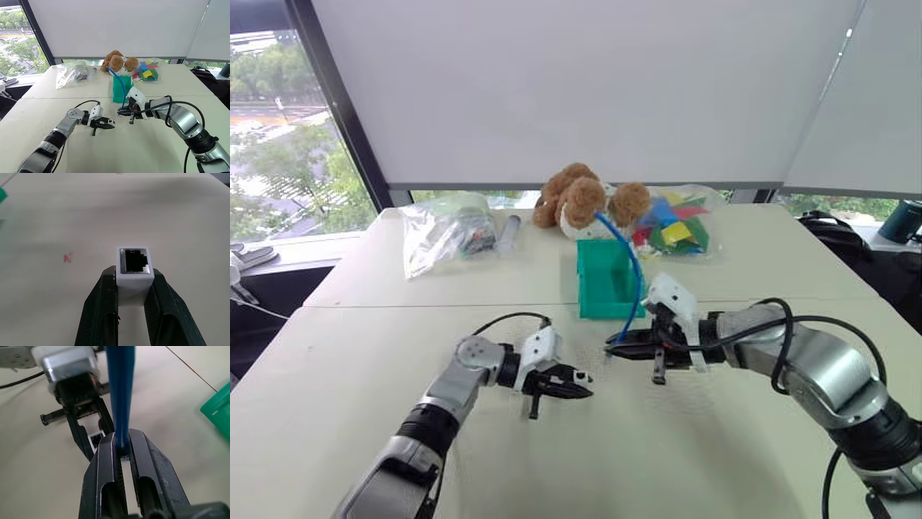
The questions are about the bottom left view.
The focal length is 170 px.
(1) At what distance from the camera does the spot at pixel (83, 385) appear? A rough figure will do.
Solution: In this image, the depth of the spot at pixel (83, 385) is roughly 6in.
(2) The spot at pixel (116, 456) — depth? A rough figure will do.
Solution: Seen from the camera, the spot at pixel (116, 456) lies at a depth of 3in.
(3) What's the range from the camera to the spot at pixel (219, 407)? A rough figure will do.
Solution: The range from the camera to the spot at pixel (219, 407) is 9in.
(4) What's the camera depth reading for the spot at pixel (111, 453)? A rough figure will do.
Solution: The z-distance from the camera to the spot at pixel (111, 453) is 3in.
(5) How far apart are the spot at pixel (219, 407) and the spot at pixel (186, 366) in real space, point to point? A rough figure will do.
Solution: In the real scene, the spot at pixel (219, 407) and the spot at pixel (186, 366) are separated by 4in, point to point.
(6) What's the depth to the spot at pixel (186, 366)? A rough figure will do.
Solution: Relative to the camera, the spot at pixel (186, 366) sits at a depth of 11in.
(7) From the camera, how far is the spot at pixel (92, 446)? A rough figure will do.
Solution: Along the camera's viewing axis, the spot at pixel (92, 446) is 7in out.
